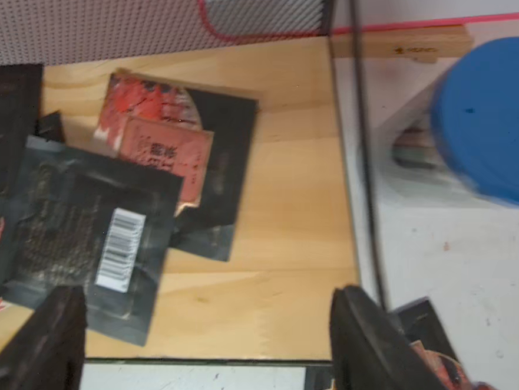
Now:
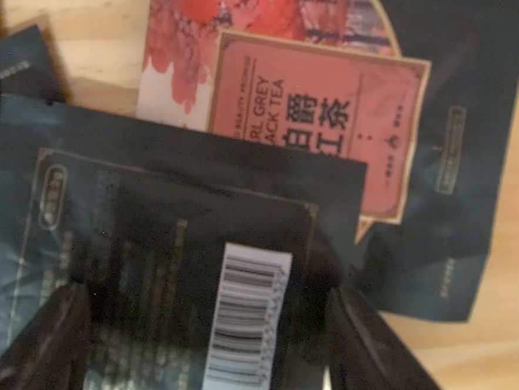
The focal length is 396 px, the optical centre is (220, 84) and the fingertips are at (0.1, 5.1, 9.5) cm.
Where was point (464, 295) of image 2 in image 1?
[225, 245]
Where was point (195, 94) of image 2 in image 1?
[114, 141]
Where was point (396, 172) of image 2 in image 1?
[197, 182]
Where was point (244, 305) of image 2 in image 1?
[121, 238]
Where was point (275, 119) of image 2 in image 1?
[145, 153]
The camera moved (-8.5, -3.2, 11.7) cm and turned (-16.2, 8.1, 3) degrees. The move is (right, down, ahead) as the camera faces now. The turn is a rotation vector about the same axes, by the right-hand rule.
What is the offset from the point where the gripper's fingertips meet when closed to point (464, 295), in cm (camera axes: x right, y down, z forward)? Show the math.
Match in image 1: (225, 245)
Lens distortion: small
With the camera's turn undone = (225, 245) rotated by (16.2, -8.1, -3) degrees = (175, 127)
Parallax in x = 175 - 464 = -289 px
Pixels from centre = 175 - 220 = -45 px
Depth = (focal length × move right - pixels from centre × move ahead) / parallax = (396 × (-8.5) - (-45) × 11.7) / (-289) = (-3366 - (-526.5)) / (-289) = -2839.5 / (-289) = 9.8 cm
Right of the camera ≈ 6.1 cm
Down from the camera ≈ 4.9 cm
From the fingertips = (right, down, depth) - fingertips = (6.1, 4.9, 9.8) - (0.1, 5.1, 9.5) = (6.0, -0.2, 0.3) cm
Would closing now pinch that exact spot? no
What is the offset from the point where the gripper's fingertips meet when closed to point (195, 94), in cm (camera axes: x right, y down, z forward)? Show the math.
Match in image 1: (114, 141)
Lens distortion: small
With the camera's turn undone = (114, 141) rotated by (16.2, -8.1, -3) degrees = (52, 35)
Parallax in x = 52 - 195 = -143 px
Pixels from centre = 52 - 220 = -168 px
Depth = (focal length × move right - pixels from centre × move ahead) / parallax = (396 × (-8.5) - (-168) × 11.7) / (-143) = (-3366 - (-1965.6)) / (-143) = -1400.4 / (-143) = 9.8 cm
Right of the camera = (x - centre x) × depth / focal length = (195 - 220) × 9.8 / 396 = -0.6 cm
Down from the camera = (y - centre y) × depth / focal length = (94 - 84) × 9.8 / 396 = 0.2 cm
From the fingertips = (right, down, depth) - fingertips = (-0.6, 0.2, 9.8) - (0.1, 5.1, 9.5) = (-0.7, -4.9, 0.3) cm
Would closing now pinch that exact spot? no
